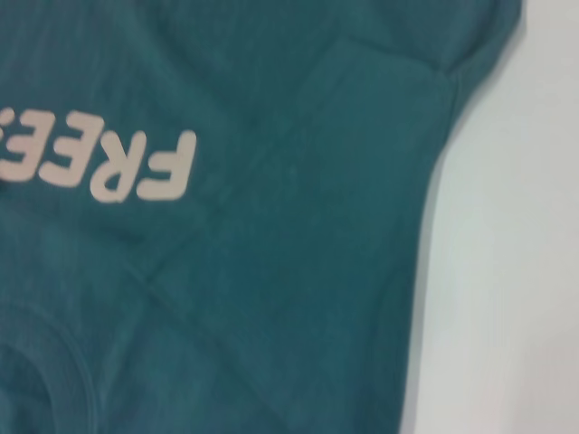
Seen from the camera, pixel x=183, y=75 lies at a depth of 38.3 centimetres.
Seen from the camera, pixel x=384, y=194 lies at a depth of 31.1 centimetres.
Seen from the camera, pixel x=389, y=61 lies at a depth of 34.5 centimetres.
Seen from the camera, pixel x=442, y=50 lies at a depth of 33.8 centimetres.
